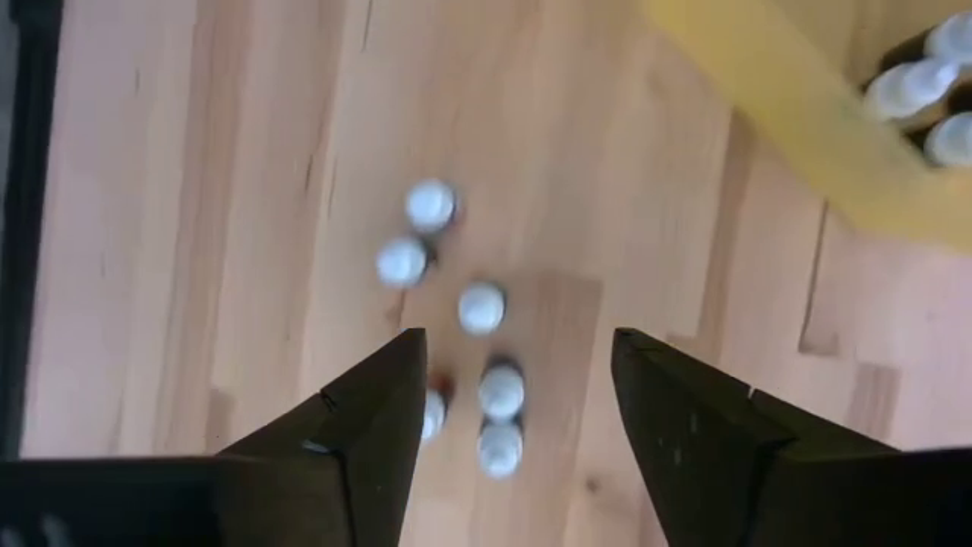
Question: If one person said the white cap near (501, 438) is left of the white-capped bottle near (908, 88) and another said the white-capped bottle near (908, 88) is left of the white cap near (501, 438), which claim would be wrong, the first claim or the second claim?
Answer: the second claim

Question: If you stood behind the lens, would the white-capped bottle near (908, 88) be on your right compared to the white cap near (501, 438)?
Answer: yes

Question: After a quarter turn to the left, which edge would the yellow tray near (899, 198) be closer to, the bottom or top?
Answer: top

Question: Someone directly behind the camera, looking where it looks, wants to face the yellow tray near (899, 198). Should they turn right or left?
Answer: right

